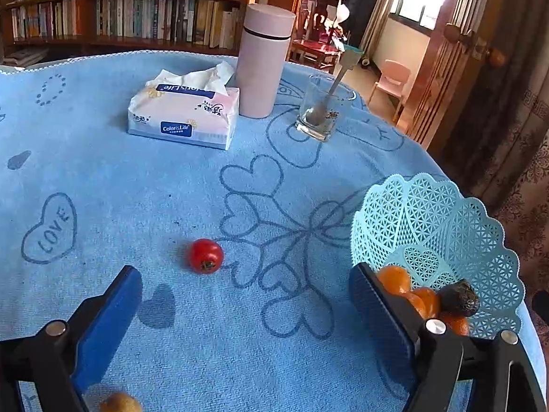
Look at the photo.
[request] Give your best guess for how wide the red tomato located at (206, 255) is. Give it in centimeters.
[reply] 2.9 centimeters.
[request] Estimate the distance that separates the oranges located at (395, 280) and the blue tablecloth located at (12, 278). Give it in centimeters.
[reply] 32.7 centimeters.
[request] how far away is the blue tablecloth located at (12, 278) from the camera in this shot
Give it in centimeters.
[reply] 18.0 centimeters.
[request] What's the depth to the red tomato located at (206, 255)? Give it in centimeters.
[reply] 22.0 centimeters.
[request] Say which is more distant from the camera: the small yellow fruit located at (121, 410) or the basket located at (437, 216).
[reply] The basket.
